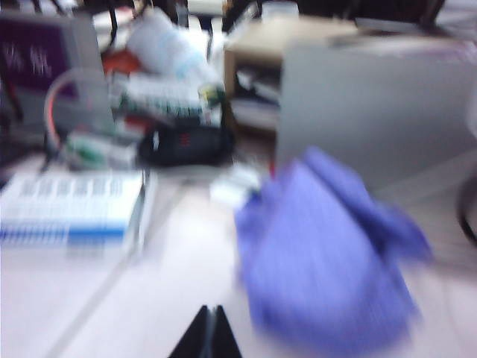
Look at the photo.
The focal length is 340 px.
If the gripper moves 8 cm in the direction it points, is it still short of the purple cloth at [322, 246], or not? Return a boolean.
true
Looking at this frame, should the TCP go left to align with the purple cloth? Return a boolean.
false
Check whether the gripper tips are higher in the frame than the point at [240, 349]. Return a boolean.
true
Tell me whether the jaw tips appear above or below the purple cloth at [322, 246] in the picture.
below
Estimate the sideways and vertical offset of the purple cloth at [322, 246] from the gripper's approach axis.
right 6.2 cm / down 8.3 cm
